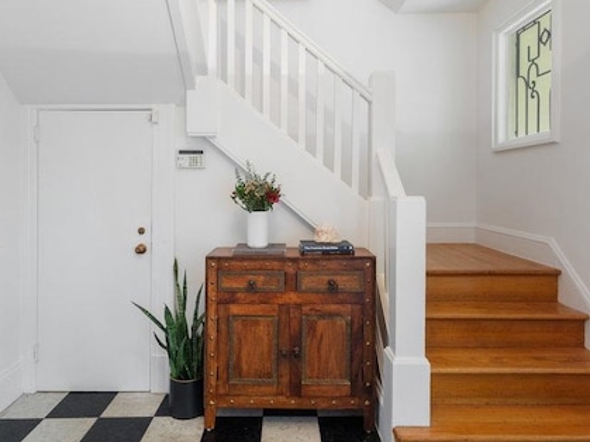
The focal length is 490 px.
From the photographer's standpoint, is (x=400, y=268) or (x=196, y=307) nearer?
(x=400, y=268)

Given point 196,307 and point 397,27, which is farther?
point 397,27

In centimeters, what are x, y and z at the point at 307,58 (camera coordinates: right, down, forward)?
(11, -129, 394)

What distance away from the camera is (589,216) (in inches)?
102

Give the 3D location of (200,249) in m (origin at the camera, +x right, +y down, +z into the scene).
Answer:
(-0.58, 0.18, 3.10)

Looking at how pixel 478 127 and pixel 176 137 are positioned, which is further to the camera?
pixel 478 127

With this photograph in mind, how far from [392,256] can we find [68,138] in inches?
83.4

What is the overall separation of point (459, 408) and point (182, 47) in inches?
91.4

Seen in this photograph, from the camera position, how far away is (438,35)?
13.3 ft

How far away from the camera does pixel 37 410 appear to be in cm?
287

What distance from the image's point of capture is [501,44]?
12.2 ft

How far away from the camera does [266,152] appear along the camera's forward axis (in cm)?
298

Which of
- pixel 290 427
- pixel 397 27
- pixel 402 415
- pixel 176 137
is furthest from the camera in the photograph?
pixel 397 27

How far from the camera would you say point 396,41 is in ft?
13.3

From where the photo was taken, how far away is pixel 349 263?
251cm

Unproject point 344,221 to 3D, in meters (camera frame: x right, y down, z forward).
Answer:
(0.30, 0.01, 2.97)

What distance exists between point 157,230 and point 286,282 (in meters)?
1.01

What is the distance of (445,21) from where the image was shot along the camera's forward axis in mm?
4041

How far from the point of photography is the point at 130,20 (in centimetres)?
255

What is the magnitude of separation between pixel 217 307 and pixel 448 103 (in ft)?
8.83

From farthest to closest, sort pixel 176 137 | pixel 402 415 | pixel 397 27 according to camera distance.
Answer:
pixel 397 27 > pixel 176 137 > pixel 402 415

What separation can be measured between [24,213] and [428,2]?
10.6 feet

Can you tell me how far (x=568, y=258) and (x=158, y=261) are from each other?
8.06ft
